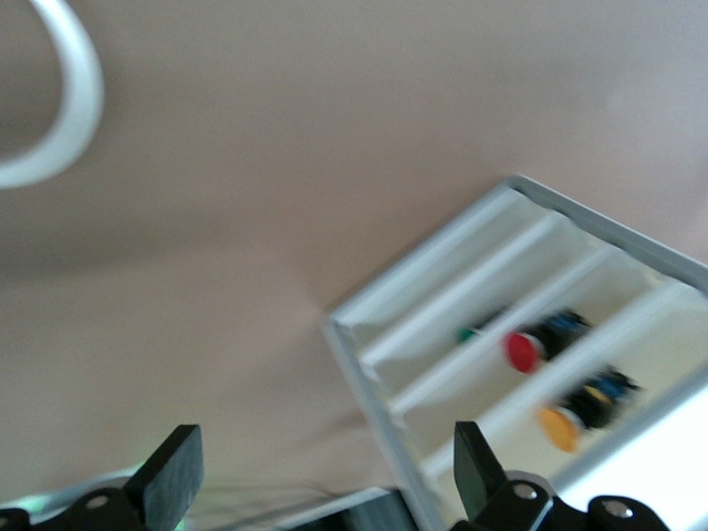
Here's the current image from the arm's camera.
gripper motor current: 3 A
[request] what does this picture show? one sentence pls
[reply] It shows a wrist-camera view of a slotted tray holding a few small parts with coloured ends on a brownish surface, with dark gripper fingers at the bottom.
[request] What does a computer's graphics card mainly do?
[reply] It renders images and sends them to the display.
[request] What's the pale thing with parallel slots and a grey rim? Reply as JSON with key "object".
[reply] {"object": "divided tray"}
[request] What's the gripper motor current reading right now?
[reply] The gripper motor current is 3 A.
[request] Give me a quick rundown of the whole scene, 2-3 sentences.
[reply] A pale, slotted tray sits on a brownish surface, holding a few small parts with coloured round ends in red, orange and green. Part of a white curved object shows in the top left corner. Dark gripper fingers reach in from the bottom edge, and the image is somewhat blurry.
[request] Which one's further back, pixel column 585, row 132 or the button at pixel column 575, row 416?
[reply] pixel column 585, row 132
